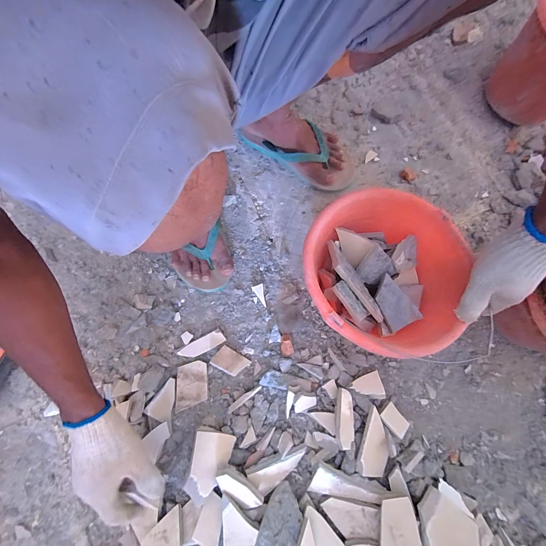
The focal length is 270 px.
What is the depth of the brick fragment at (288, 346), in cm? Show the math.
Edges: (284, 334), (288, 356)
Actual size ≈ 4.4 cm
Size in pixels = √((288 - 284)² + (356 - 334)²) = 22 px
Distance from the camera = focal length · actual size / size in pixels = 270 · 4.4 / 22 = 54.0 cm
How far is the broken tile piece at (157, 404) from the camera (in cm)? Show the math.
Edges: (170, 377), (161, 423)
Actual size ≈ 8.5 cm
Size in pixels = √((170 - 161)² + (423 - 377)²) = 47 px
Distance from the camera = focal length · actual size / size in pixels = 270 · 8.5 / 47 = 48.8 cm
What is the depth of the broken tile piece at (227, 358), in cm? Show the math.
Edges: (215, 353), (242, 370)
Actual size ≈ 6.1 cm
Size in pixels = √((242 - 215)² + (370 - 353)²) = 32 px
Distance from the camera = focal length · actual size / size in pixels = 270 · 6.1 / 32 = 51.5 cm
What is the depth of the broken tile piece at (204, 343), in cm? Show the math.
Edges: (178, 355), (222, 333)
Actual size ≈ 9.4 cm
Size in pixels = √((222 - 178)² + (355 - 333)²) = 49 px
Distance from the camera = focal length · actual size / size in pixels = 270 · 9.4 / 49 = 51.8 cm
